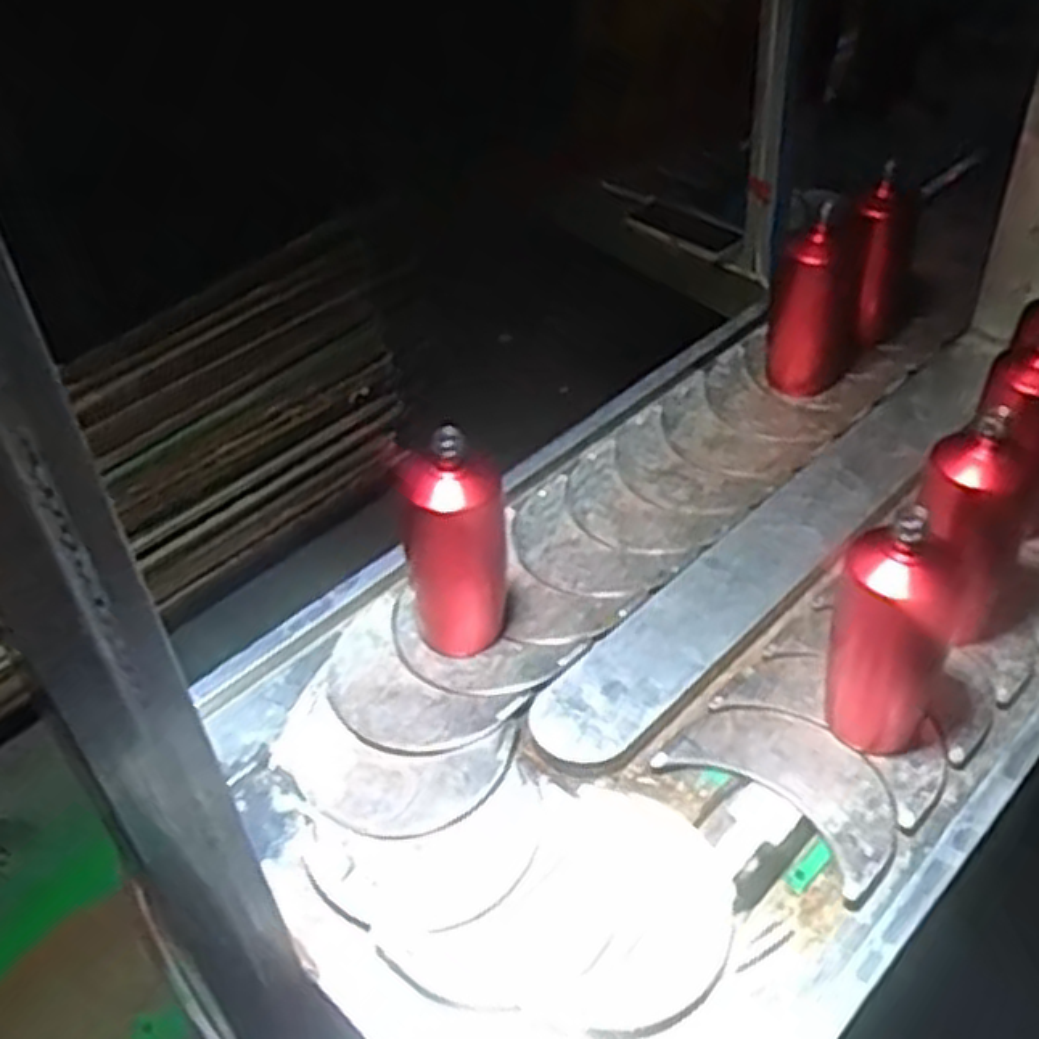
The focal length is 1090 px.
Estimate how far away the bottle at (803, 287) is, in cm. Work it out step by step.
Endpoints: (826, 200), (812, 397)
Physical size ~ 21.8 cm
Size in pixels = sqrt((826 - 812)**2 + (397 - 200)**2) = 197 px
Distance = focal length * physical size / size in pixels = 1090 * 21.8 / 197 = 120.6 cm
